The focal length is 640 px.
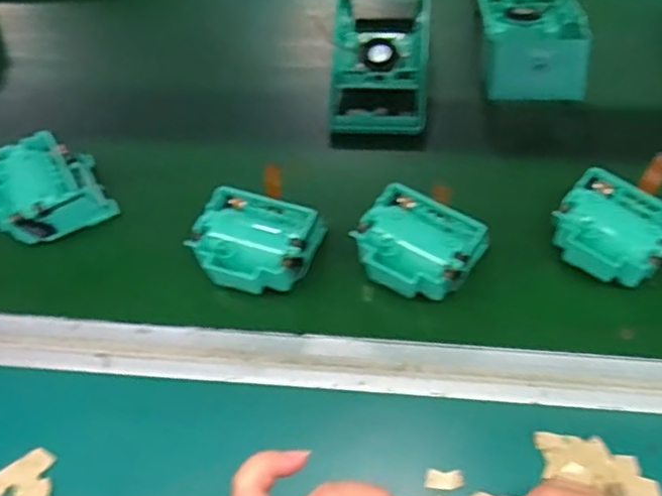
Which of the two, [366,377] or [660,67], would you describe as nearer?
[366,377]

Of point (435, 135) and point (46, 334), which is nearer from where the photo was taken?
point (46, 334)

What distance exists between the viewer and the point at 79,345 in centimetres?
43.8

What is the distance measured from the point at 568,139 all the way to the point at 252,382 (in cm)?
32.4

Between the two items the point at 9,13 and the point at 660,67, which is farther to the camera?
the point at 9,13

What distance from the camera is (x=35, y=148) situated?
1.653 ft

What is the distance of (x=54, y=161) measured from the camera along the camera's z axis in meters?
0.491

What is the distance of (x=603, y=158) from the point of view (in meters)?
0.510

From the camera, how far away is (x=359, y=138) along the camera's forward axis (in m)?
0.540

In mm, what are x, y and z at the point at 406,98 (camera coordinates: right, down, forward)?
(65, -129, 557)

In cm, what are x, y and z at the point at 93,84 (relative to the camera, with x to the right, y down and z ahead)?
(-25.0, -17.2, 69.9)

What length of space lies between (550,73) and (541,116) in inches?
1.68

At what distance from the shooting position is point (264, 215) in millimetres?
456

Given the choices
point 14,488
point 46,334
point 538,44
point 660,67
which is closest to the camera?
point 14,488

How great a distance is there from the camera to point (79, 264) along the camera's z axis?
1.797ft

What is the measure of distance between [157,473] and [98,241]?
232 millimetres

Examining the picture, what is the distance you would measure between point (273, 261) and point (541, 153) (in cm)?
24.5

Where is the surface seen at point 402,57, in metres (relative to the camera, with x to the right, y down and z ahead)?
(0.063, -0.165, 0.565)

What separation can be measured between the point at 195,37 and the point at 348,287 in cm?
49.4

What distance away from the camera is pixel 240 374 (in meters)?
0.413

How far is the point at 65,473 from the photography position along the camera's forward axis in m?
0.388

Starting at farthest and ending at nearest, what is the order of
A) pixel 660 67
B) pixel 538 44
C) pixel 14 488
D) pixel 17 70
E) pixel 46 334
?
pixel 17 70
pixel 660 67
pixel 538 44
pixel 46 334
pixel 14 488

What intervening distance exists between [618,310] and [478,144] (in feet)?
0.588
